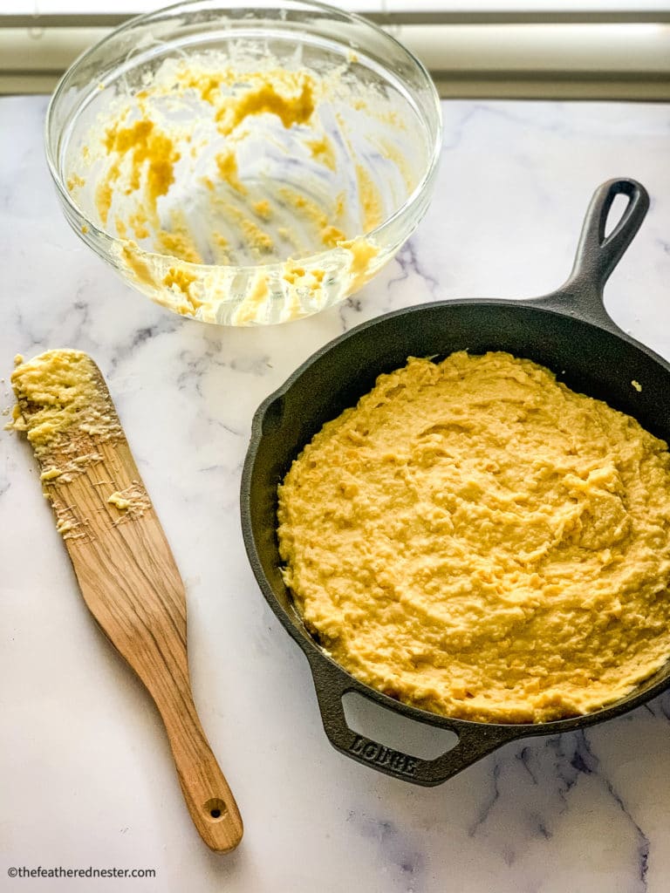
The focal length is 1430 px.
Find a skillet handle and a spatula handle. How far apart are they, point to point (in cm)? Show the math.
Skillet handle: pixel (396, 758), depth ≈ 74.8 cm
Spatula handle: pixel (199, 773), depth ≈ 80.3 cm
Gap in the image plane ≈ 11.0 cm
Depth gap = 80.3 - 74.8 = 5.5 cm
Distance = √(gap in the image plane² + depth gap²) = √(11.0² + 5.5²) = 12.3 cm
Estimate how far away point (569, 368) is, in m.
0.909
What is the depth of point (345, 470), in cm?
87.6
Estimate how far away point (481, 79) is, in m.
1.110
